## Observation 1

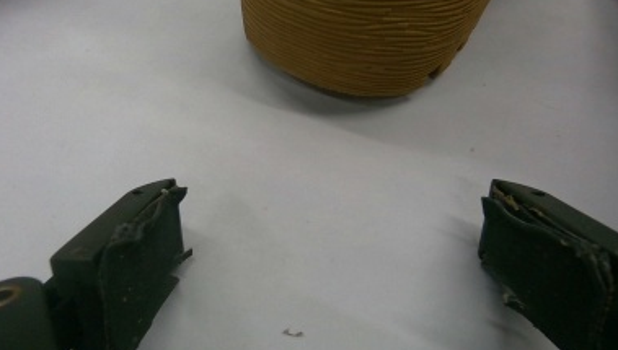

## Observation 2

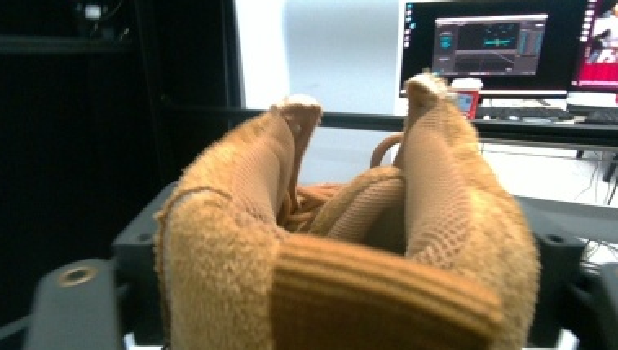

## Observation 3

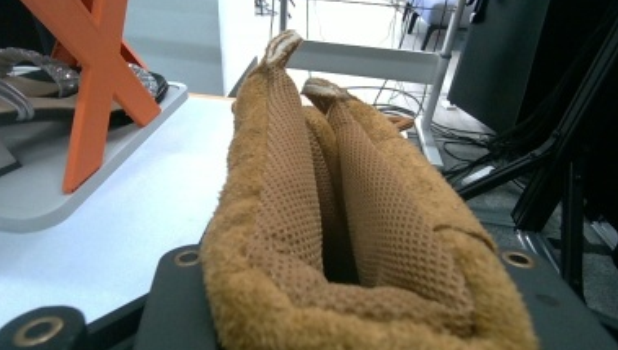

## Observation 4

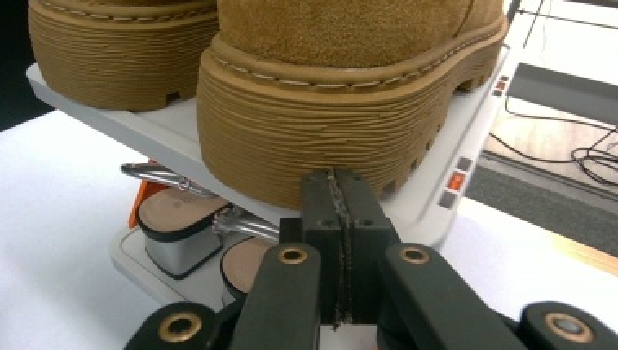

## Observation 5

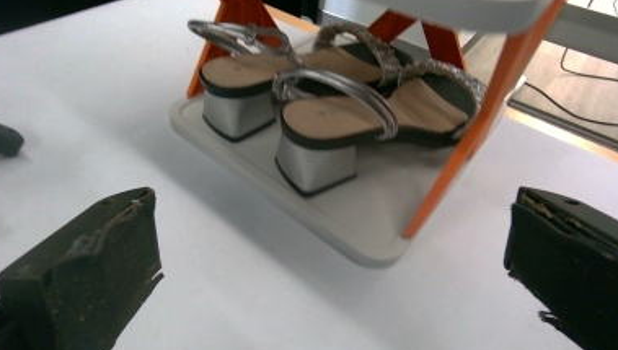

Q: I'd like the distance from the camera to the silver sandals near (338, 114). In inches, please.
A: About 10.0 in from the camera.
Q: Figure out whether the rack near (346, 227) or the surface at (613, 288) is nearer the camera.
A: Going with the surface at (613, 288).
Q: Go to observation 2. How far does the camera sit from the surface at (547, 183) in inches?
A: The camera is 59.9 in from the surface at (547, 183).
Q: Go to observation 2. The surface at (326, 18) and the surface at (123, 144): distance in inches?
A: It's about 37.1 in.
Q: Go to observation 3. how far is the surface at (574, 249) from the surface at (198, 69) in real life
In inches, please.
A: It's about 63.2 in.
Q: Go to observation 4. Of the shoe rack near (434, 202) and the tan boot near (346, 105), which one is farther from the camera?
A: My answer is the shoe rack.
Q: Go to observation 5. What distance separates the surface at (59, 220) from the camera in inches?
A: I'd say 9.7 in.
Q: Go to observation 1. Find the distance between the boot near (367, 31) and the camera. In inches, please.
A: Its depth is about 4.1 in.
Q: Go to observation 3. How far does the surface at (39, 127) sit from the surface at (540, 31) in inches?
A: It comes to 54.4 in.
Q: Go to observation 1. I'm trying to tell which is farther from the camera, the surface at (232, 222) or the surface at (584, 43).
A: The surface at (584, 43) is the more distant one.
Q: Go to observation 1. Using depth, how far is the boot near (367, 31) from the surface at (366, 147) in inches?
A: My estimate is 1.5 in.
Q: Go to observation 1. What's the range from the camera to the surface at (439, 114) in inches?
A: The depth is 5.1 in.
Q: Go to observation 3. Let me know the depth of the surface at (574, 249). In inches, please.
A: 38.9 in, roughly.
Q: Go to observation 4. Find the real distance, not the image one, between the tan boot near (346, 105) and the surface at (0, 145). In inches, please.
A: About 19.8 in.
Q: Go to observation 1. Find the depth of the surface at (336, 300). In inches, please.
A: The camera is 3.7 in from the surface at (336, 300).
